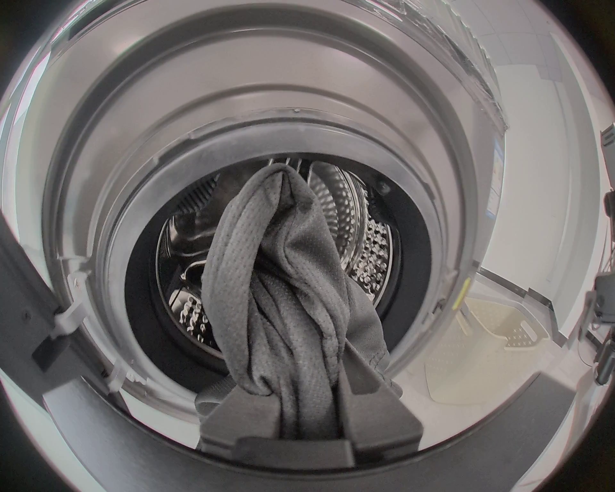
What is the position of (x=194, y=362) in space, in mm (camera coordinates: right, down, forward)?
(-135, 142, 151)

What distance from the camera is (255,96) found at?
0.06 m

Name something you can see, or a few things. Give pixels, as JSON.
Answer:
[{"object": "drum", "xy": [365, 242]}]

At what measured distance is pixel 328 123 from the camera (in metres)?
0.07

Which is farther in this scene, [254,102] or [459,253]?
[459,253]

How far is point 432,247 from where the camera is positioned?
132mm

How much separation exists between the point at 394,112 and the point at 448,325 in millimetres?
338

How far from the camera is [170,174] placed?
5.9 cm

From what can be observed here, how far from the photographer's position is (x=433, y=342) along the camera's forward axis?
22.8cm

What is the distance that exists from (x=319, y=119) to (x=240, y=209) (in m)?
0.06

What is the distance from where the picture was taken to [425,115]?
0.08 meters

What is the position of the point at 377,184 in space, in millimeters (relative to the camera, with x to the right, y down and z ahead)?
(46, -41, 101)

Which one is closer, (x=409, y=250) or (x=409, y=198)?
(x=409, y=198)

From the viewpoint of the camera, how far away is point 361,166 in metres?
0.09

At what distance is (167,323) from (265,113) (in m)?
0.22

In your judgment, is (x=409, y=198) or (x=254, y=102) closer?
(x=254, y=102)

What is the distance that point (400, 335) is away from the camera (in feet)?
0.61
